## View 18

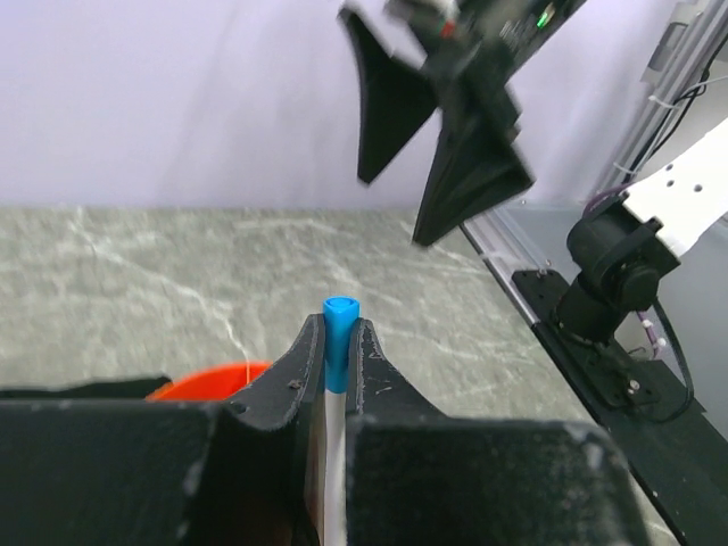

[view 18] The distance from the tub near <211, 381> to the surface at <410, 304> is 26.6 cm.
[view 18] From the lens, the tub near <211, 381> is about 27.2 cm away.
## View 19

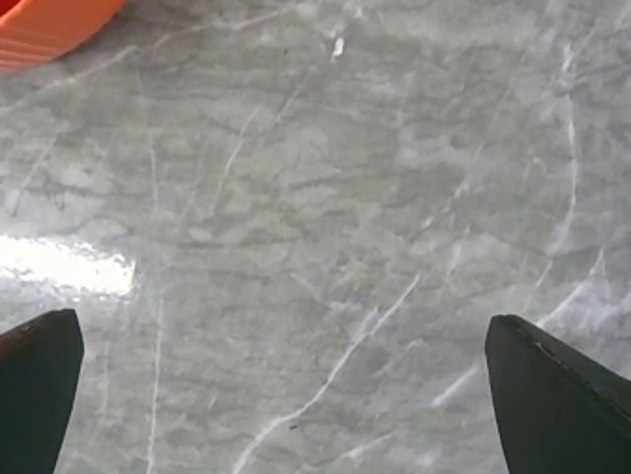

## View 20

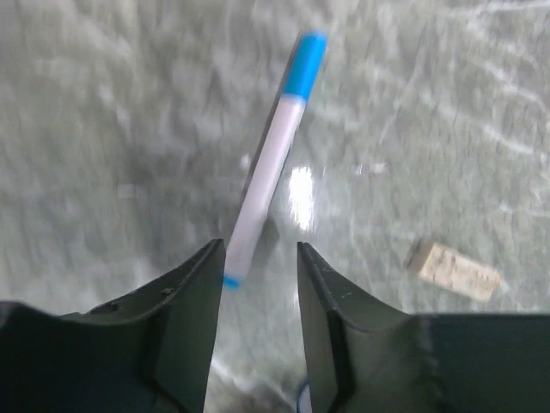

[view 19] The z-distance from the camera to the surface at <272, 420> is 32.5 cm.
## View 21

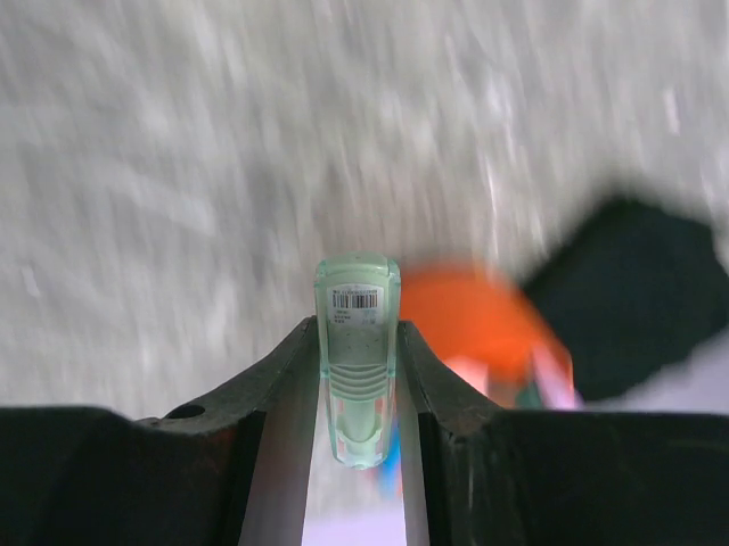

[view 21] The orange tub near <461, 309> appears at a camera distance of 27.4 cm.
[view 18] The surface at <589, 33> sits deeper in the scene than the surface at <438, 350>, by 14.3 cm.
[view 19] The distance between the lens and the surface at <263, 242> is 31.2 cm.
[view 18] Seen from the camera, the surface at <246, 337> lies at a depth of 41.7 cm.
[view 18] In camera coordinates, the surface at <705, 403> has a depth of 45.1 cm.
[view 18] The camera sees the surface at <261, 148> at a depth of 56.0 cm.
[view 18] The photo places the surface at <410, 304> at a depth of 49.2 cm.
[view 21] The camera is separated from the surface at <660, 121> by 27.3 cm.
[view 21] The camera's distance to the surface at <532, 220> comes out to 30.3 cm.
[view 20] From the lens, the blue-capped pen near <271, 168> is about 16.2 cm away.
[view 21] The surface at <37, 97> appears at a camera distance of 17.6 cm.
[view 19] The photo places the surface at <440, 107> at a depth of 30.0 cm.
